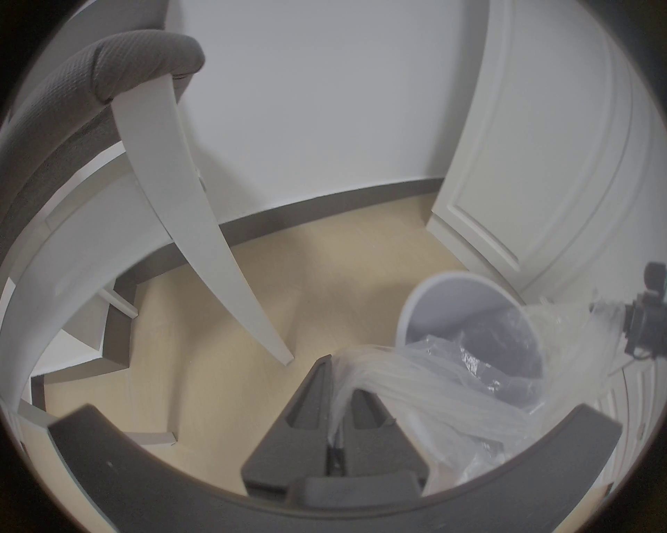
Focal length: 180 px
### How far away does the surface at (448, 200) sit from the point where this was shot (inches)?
Roughly 20.0 in.

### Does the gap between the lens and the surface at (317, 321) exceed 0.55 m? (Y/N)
N.

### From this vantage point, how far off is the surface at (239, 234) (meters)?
Its depth is about 0.525 m.

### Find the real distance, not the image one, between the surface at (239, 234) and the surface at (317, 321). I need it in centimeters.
approx 36.8 cm

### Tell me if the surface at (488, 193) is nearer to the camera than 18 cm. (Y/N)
N.

